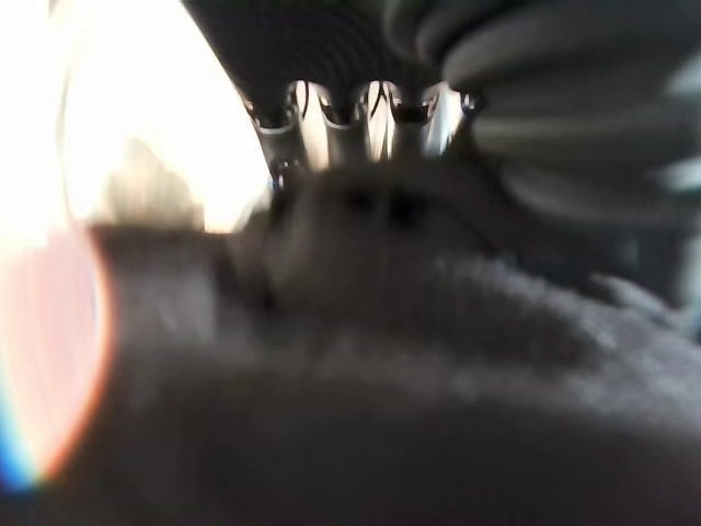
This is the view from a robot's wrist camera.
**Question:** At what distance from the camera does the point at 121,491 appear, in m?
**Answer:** Around 0.054 m.

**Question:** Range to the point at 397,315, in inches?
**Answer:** Looks like 2.5 in.

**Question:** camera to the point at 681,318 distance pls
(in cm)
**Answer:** The depth is 6.8 cm.

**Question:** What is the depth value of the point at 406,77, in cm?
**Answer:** I'd say 7.0 cm.

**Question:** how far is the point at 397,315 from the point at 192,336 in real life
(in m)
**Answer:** ~0.038 m

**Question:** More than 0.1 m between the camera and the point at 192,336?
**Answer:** Nope

